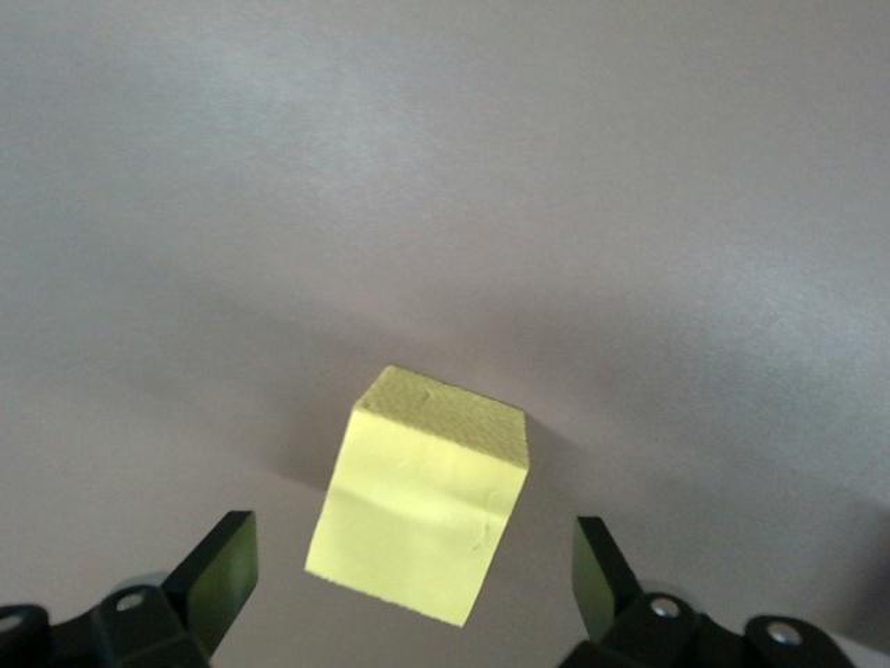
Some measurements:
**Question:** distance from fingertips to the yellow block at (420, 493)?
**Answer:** It measures 1.7 cm.

